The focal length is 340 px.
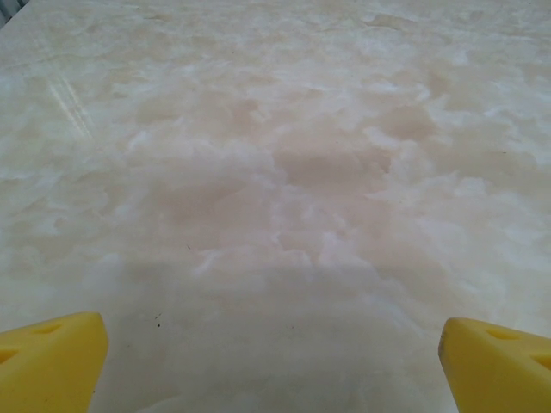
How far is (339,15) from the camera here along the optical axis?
1.049ft

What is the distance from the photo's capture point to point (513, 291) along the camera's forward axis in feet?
0.507

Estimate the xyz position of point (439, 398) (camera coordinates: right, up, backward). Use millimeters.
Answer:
(66, -73, -130)

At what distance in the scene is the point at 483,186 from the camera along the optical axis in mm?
192

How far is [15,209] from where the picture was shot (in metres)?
0.189

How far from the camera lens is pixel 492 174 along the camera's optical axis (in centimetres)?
19.7

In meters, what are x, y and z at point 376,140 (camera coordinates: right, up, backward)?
(0.068, 0.044, -0.216)

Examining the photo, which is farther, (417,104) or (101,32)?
(101,32)

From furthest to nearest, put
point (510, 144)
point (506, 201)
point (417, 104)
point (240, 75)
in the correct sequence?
point (240, 75), point (417, 104), point (510, 144), point (506, 201)

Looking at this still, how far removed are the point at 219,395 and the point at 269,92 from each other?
0.651 feet

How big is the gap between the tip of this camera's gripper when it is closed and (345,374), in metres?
0.060

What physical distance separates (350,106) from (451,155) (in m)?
0.074

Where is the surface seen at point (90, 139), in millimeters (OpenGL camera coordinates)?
(-119, 46, -223)

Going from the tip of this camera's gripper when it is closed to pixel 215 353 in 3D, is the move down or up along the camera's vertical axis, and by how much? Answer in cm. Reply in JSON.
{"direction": "down", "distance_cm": 2.6}

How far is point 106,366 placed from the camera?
0.139 metres

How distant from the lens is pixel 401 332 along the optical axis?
0.475 ft

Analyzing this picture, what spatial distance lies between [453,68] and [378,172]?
0.443ft

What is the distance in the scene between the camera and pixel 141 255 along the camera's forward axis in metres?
0.169

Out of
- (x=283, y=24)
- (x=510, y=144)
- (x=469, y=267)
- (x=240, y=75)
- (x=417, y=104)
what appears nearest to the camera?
(x=469, y=267)

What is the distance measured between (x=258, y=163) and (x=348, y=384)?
0.127m

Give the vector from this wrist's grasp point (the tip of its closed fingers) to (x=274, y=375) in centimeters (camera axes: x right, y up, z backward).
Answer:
(0.1, -3.3, -4.2)

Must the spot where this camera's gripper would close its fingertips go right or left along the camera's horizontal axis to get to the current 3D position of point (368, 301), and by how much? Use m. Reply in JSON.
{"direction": "right", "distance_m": 0.044}

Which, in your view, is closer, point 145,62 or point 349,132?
point 349,132

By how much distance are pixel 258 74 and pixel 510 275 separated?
21.1cm

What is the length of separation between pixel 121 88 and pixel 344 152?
0.578 feet

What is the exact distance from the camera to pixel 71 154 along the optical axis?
215 millimetres

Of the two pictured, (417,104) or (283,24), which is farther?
(283,24)
